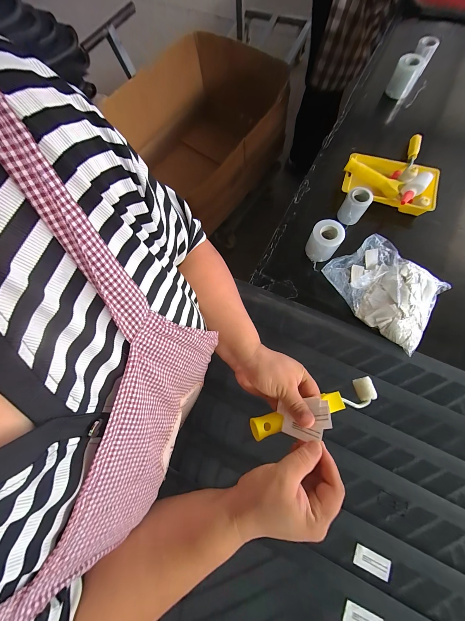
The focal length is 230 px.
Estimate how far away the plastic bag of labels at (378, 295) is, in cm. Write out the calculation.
Endpoints: (321, 268), (420, 341)
Actual size ≈ 25.1 cm
Size in pixels = √((420 − 321)² + (341 − 268)²) = 123 px
Depth = focal length × actual size / size in pixels = 230 × 25.1 / 123 = 46.9 cm
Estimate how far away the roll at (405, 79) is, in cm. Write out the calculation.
Endpoints: (418, 54), (391, 99)
Actual size ≈ 14.3 cm
Size in pixels = √((418 − 391)² + (99 − 54)²) = 52 px
Depth = focal length × actual size / size in pixels = 230 × 14.3 / 52 = 63.2 cm
